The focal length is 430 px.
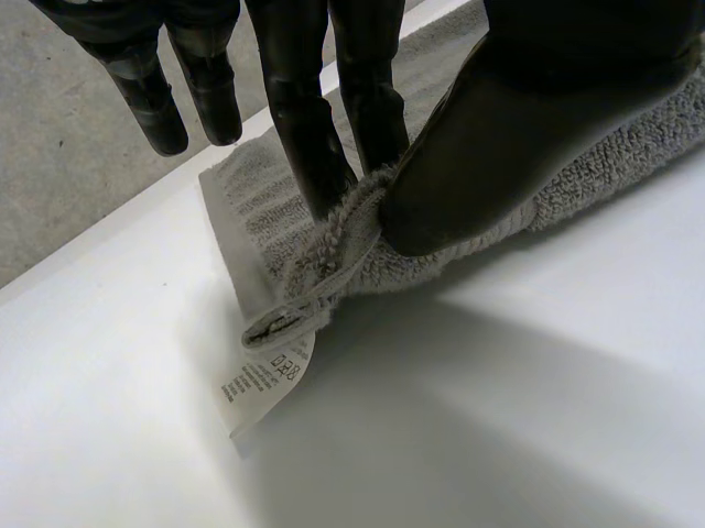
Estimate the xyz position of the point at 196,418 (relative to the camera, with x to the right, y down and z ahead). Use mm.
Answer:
(-58, 56, 159)

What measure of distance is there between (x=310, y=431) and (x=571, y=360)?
81 millimetres

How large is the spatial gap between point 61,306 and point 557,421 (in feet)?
1.060

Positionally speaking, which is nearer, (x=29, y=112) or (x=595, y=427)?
(x=595, y=427)

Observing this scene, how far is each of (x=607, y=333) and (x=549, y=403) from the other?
29 millimetres

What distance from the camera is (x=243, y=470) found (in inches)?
5.30

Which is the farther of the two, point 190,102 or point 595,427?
point 190,102

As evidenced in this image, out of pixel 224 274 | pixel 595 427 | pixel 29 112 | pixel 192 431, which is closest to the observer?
pixel 595 427

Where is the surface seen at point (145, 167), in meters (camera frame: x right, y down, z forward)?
(-0.287, -0.139, 0.595)

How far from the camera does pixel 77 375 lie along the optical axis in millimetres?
216

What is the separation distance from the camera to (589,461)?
4.01 inches

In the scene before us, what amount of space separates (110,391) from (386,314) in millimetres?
131

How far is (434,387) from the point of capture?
13.2 centimetres

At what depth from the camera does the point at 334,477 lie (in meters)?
0.122

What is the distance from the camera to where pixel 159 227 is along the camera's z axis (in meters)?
0.357

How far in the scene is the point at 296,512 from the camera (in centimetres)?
11.9

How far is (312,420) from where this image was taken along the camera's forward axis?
139 millimetres

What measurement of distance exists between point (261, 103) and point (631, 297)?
2.106ft

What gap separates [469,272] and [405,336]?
0.119ft

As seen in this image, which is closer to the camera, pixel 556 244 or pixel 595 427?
pixel 595 427

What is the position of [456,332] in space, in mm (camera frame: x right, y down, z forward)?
(34, 22, 144)

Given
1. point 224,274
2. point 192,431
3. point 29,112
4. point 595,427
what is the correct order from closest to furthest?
point 595,427, point 192,431, point 224,274, point 29,112

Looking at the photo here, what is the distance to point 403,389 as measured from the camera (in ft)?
0.443
